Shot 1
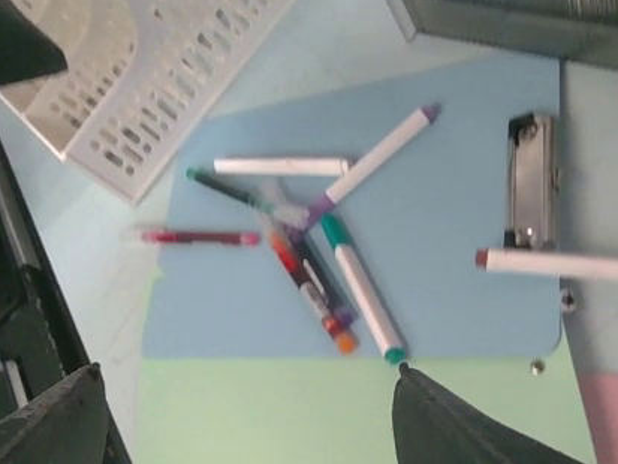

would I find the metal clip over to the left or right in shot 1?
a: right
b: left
a
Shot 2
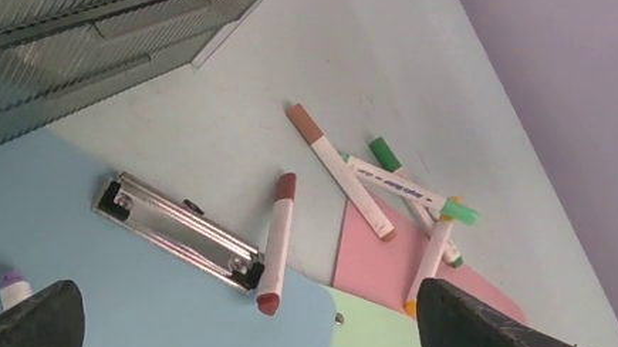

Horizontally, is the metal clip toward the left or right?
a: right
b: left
b
